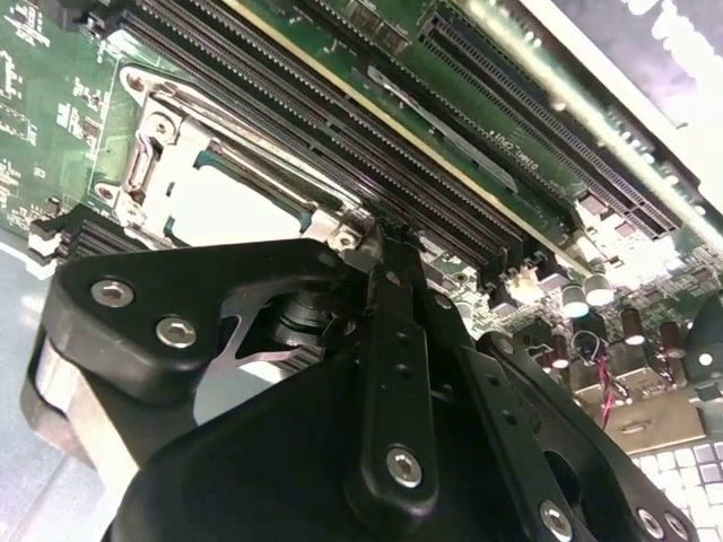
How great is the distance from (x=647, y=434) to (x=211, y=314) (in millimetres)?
166

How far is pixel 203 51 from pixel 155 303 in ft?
0.269

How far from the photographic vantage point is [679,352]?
0.512 ft

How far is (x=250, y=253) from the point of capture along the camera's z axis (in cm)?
10.3

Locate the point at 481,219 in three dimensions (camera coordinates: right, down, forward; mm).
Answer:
(40, -16, 145)

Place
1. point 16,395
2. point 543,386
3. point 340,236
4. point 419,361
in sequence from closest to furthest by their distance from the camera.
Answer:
point 419,361 → point 543,386 → point 340,236 → point 16,395

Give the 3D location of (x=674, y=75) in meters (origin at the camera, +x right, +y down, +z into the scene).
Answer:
(0.031, -0.019, 0.044)

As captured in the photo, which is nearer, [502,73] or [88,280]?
[88,280]

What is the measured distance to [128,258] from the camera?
0.079 m

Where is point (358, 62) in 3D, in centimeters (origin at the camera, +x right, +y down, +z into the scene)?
(0.0, -4.7, 10.3)

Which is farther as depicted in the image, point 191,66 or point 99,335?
point 191,66

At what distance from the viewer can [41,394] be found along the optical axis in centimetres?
7.5

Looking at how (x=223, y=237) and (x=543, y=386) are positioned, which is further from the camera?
(x=223, y=237)

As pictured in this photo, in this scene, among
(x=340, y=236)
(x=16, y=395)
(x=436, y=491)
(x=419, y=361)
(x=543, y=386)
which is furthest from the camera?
(x=16, y=395)

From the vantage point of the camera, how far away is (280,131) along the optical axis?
13.6 centimetres

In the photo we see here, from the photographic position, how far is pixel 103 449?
2.60 inches

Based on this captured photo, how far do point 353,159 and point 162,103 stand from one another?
59 millimetres

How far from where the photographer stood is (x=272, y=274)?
0.097m

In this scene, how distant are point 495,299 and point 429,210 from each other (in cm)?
3.6

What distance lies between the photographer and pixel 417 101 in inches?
4.58

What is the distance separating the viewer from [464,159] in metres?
0.106

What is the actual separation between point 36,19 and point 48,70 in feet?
0.051

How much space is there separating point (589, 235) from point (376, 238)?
0.067 meters
